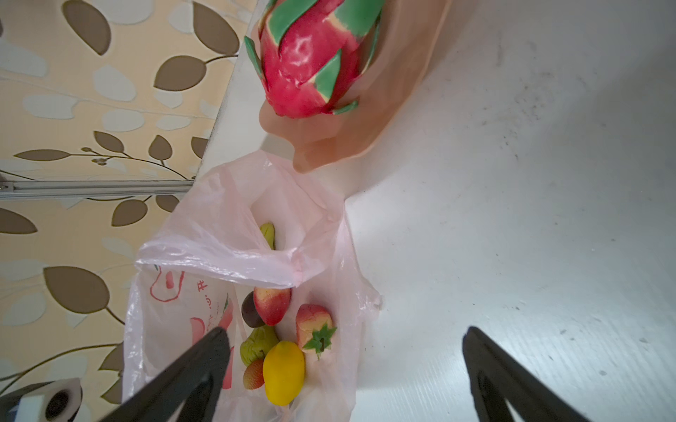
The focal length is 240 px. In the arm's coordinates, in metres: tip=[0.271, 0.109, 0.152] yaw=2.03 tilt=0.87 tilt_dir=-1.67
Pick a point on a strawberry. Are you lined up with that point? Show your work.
Strawberry: pixel (314, 325)
Spot straight below the gripper: (467, 263)
Error right in the image ≈ -0.172 m
Error up in the image ≈ -0.104 m
Image right, in the arm's axes = (cos(yaw), sin(yaw)) = (cos(2.03), sin(2.03)) = (-0.443, 0.896)
Image up, in the arm's axes = (-sin(yaw), cos(yaw)) = (-0.896, -0.443)
Move = error right × image right + error up × image up = -0.172 × (-0.443, 0.896) + (-0.104) × (-0.896, -0.443) = (0.169, -0.108) m
Target = tip + move = (0.271, 0.109) + (0.169, -0.108) = (0.440, 0.001) m
Length of the move = √(0.169² + (-0.108)²) = 0.201 m
Lined up (within 0.02 m)? 0.201 ≥ 0.02, so no
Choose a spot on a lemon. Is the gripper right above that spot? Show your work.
Lemon: pixel (283, 372)
Spot straight below the gripper: (467, 263)
Error right in the image ≈ -0.252 m
Error up in the image ≈ -0.205 m
Image right, in the arm's axes = (cos(yaw), sin(yaw)) = (cos(2.03), sin(2.03)) = (-0.443, 0.896)
Image up, in the arm's axes = (-sin(yaw), cos(yaw)) = (-0.896, -0.443)
Move = error right × image right + error up × image up = -0.252 × (-0.443, 0.896) + (-0.205) × (-0.896, -0.443) = (0.295, -0.135) m
Target = tip + move = (0.271, 0.109) + (0.295, -0.135) = (0.566, -0.026) m
Length of the move = √(0.295² + (-0.135)²) = 0.324 m
Lined up (within 0.02 m)? 0.324 ≥ 0.02, so no
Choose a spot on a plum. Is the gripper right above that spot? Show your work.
Plum: pixel (251, 310)
Spot straight below the gripper: (467, 263)
Error right in the image ≈ -0.319 m
Error up in the image ≈ -0.128 m
Image right, in the arm's axes = (cos(yaw), sin(yaw)) = (cos(2.03), sin(2.03)) = (-0.443, 0.896)
Image up, in the arm's axes = (-sin(yaw), cos(yaw)) = (-0.896, -0.443)
Move = error right × image right + error up × image up = -0.319 × (-0.443, 0.896) + (-0.128) × (-0.896, -0.443) = (0.256, -0.229) m
Target = tip + move = (0.271, 0.109) + (0.256, -0.229) = (0.527, -0.120) m
Length of the move = √(0.256² + (-0.229)²) = 0.343 m
Lined up (within 0.02 m)? 0.343 ≥ 0.02, so no
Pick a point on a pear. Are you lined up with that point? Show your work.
Pear: pixel (258, 345)
Spot straight below the gripper: (467, 263)
Error right in the image ≈ -0.321 m
Error up in the image ≈ -0.189 m
Image right, in the arm's axes = (cos(yaw), sin(yaw)) = (cos(2.03), sin(2.03)) = (-0.443, 0.896)
Image up, in the arm's axes = (-sin(yaw), cos(yaw)) = (-0.896, -0.443)
Move = error right × image right + error up × image up = -0.321 × (-0.443, 0.896) + (-0.189) × (-0.896, -0.443) = (0.312, -0.204) m
Target = tip + move = (0.271, 0.109) + (0.312, -0.204) = (0.583, -0.095) m
Length of the move = √(0.312² + (-0.204)²) = 0.373 m
Lined up (within 0.02 m)? 0.373 ≥ 0.02, so no
